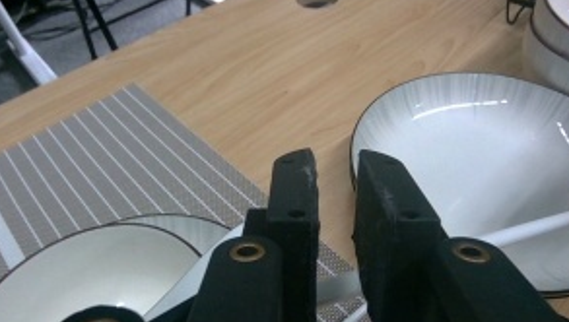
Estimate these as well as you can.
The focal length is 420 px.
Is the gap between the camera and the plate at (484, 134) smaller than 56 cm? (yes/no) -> Yes
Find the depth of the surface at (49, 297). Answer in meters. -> Approximately 0.20 m
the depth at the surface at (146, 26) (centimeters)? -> Approximately 175 cm
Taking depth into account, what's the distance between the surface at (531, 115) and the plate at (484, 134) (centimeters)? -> Approximately 4 cm
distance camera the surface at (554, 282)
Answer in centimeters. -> Approximately 21 cm
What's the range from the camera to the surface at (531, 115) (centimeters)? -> Approximately 30 cm
